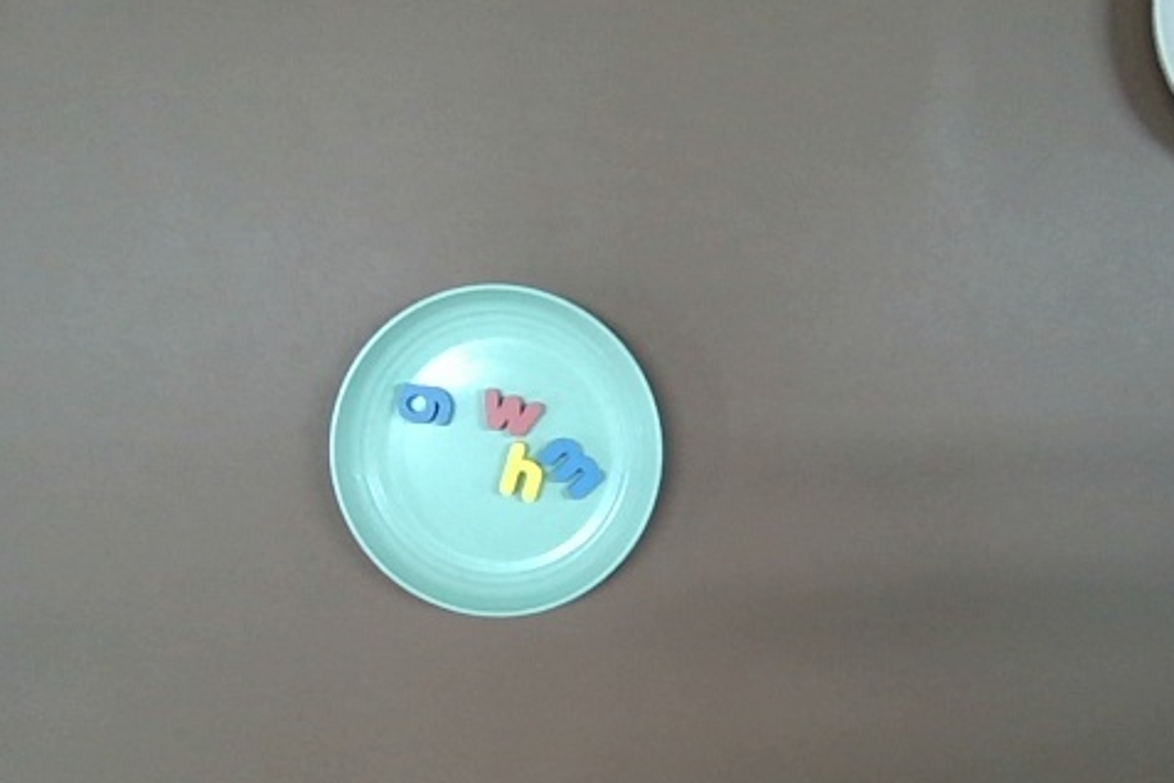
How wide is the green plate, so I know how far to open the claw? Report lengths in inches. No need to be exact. 8 inches.
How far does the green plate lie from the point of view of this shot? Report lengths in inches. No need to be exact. 24 inches.
